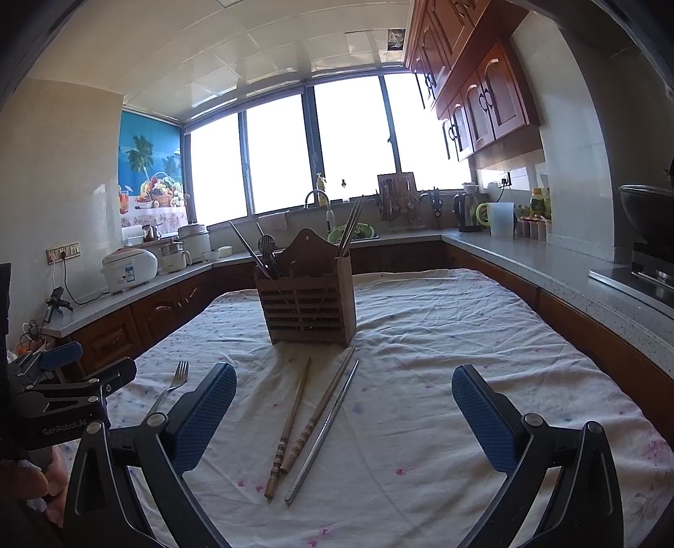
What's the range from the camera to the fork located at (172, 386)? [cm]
The camera is 31.5 centimetres from the fork located at (172, 386).
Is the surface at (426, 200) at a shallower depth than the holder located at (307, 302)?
no
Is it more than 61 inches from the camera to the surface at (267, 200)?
yes
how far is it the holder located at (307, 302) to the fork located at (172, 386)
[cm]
That's roughly 25.7 centimetres.
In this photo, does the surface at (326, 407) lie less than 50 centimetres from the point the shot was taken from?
yes
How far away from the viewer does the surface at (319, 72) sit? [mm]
1691 millimetres.
